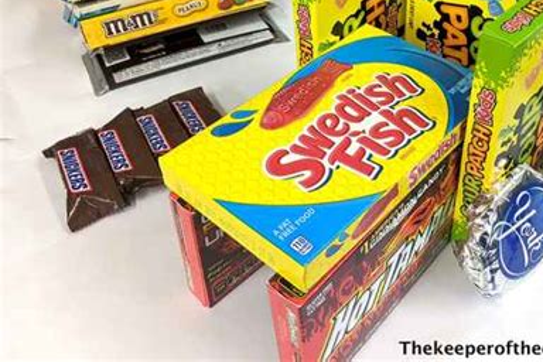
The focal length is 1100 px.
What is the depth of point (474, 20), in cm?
65.6
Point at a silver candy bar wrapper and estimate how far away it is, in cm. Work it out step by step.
Pixel: (178, 50)
Endpoints: (88, 72), (275, 23)
Size in pixels = sqrt((275 - 88)^2 + (72 - 23)^2) = 193 px
Real size: about 14.0 cm
Depth = focal length * real size / size in pixels = 1100 * 14.0 / 193 = 79.8 cm
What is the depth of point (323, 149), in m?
0.591
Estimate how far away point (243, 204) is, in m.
0.565
